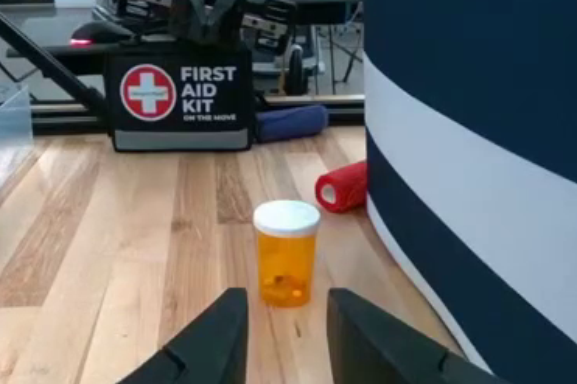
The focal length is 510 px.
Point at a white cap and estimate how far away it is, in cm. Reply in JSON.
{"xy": [286, 218], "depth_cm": 34.1}
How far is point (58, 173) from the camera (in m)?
0.587
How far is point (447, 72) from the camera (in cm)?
25.1
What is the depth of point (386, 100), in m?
0.355
